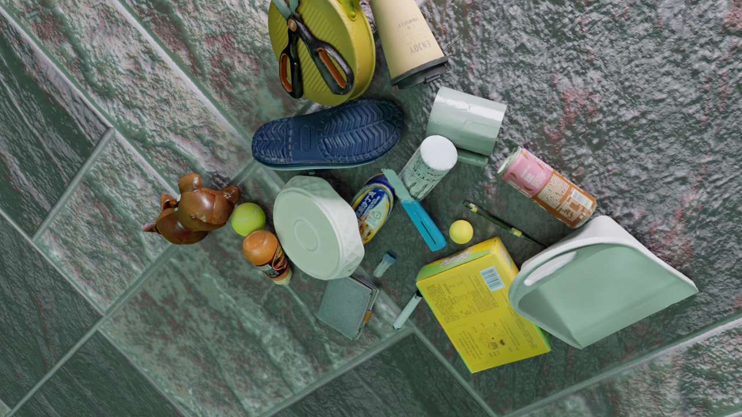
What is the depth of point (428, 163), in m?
0.808
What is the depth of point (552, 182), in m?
0.791
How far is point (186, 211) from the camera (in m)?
0.966
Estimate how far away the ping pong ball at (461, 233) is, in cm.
90.6
